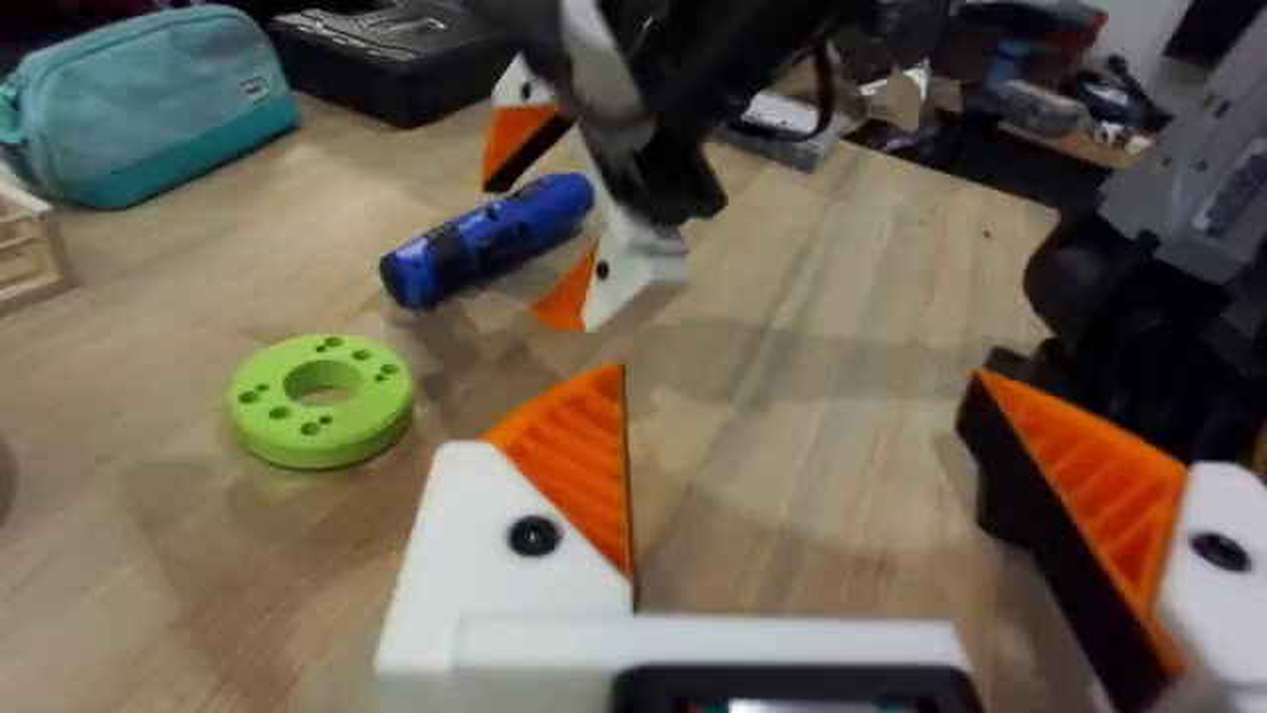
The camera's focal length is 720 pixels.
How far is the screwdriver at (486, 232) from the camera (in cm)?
47.6
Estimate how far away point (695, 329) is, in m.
0.508
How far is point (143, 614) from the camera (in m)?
0.281
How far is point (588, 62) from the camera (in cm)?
29.0
